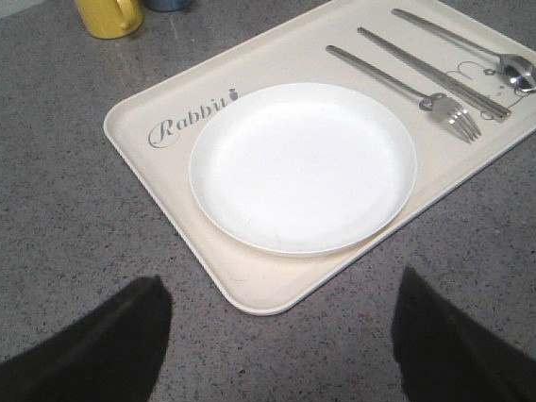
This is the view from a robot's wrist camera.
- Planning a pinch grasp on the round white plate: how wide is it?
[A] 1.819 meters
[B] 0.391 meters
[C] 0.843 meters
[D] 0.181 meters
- D
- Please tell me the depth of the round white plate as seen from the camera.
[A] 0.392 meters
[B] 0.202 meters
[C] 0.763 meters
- A
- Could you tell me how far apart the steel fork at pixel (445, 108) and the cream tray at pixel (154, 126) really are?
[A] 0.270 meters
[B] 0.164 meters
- A
